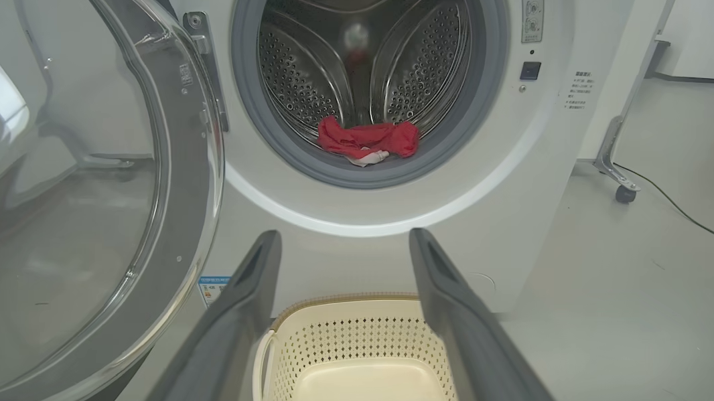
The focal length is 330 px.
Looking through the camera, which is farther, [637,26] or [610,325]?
[637,26]

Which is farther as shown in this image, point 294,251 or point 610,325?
point 610,325

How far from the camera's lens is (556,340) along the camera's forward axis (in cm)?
59.8

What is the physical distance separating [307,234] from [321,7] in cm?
44.8

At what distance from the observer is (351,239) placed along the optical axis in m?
0.482

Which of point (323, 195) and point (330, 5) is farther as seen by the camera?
point (330, 5)

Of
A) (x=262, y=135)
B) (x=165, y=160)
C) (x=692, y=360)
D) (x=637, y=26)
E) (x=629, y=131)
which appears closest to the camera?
(x=165, y=160)

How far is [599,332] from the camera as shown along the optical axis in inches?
24.32

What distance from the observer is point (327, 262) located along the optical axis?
504 millimetres

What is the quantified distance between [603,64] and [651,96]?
2.369m

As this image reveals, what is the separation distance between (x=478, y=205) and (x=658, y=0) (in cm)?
88.2

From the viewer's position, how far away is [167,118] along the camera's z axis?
0.264 m

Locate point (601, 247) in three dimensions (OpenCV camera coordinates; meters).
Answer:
(0.591, 0.114, 0.823)

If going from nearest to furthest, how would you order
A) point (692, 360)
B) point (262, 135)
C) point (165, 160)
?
point (165, 160) → point (262, 135) → point (692, 360)

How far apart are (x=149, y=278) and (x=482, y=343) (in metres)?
0.277

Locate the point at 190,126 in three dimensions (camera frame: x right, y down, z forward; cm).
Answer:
(-13.5, -6.0, 25.4)

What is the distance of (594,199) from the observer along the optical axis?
1002 millimetres

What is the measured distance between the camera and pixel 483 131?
42.1cm

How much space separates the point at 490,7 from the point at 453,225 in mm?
277

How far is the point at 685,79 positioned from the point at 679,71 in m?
0.073

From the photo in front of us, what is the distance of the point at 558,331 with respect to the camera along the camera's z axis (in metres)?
0.615

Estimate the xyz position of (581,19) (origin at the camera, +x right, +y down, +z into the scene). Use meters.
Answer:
(0.234, -0.189, 0.337)

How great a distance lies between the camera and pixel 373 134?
51.4cm
